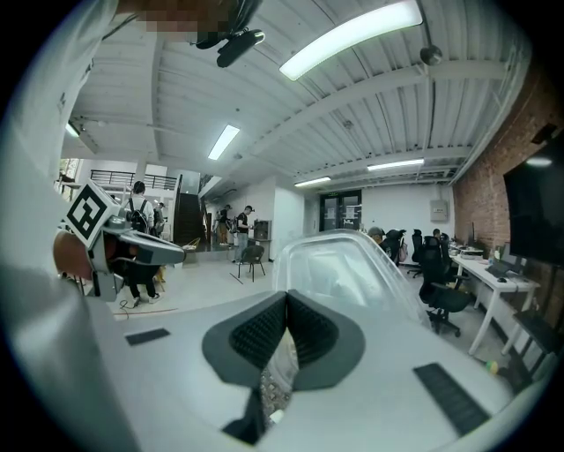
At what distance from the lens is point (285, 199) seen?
14.336 feet

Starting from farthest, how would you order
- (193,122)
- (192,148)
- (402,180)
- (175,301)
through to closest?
(402,180), (192,148), (193,122), (175,301)

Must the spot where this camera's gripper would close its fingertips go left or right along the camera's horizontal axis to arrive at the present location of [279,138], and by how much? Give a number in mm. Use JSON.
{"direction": "left", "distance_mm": 122}

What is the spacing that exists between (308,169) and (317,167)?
0.280 m

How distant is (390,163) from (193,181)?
9687mm

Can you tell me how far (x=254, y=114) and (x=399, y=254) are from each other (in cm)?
395.1

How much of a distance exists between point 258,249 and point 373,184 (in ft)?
13.257

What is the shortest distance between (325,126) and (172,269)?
4.433 meters

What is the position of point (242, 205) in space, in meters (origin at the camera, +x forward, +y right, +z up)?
(5.211, -1.799, 0.776)

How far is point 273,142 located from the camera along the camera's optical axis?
2.208 meters

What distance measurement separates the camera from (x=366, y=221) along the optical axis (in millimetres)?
4302

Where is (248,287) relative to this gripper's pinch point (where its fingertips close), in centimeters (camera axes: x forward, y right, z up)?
(217.4, -71.8, -111.4)

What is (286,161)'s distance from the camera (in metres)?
3.391

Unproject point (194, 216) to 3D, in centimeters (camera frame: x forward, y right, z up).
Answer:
(617.5, -488.7, 40.3)

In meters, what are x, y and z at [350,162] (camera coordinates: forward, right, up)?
(3.117, 1.651, 1.610)

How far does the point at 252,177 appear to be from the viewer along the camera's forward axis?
447.4cm

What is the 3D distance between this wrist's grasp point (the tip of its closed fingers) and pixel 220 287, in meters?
2.619

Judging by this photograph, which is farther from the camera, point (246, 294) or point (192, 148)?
point (192, 148)

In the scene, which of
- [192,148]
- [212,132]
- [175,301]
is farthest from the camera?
[192,148]

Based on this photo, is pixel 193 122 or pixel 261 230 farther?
pixel 261 230

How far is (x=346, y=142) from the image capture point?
2.342 metres

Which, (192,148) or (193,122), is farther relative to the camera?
(192,148)

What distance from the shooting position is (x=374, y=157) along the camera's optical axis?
8.782ft

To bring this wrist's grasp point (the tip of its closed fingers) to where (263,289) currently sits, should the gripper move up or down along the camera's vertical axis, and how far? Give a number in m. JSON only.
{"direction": "down", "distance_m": 1.124}

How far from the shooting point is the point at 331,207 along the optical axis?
5224mm

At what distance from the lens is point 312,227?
534.0 centimetres

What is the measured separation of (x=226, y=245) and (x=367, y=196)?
5474 mm
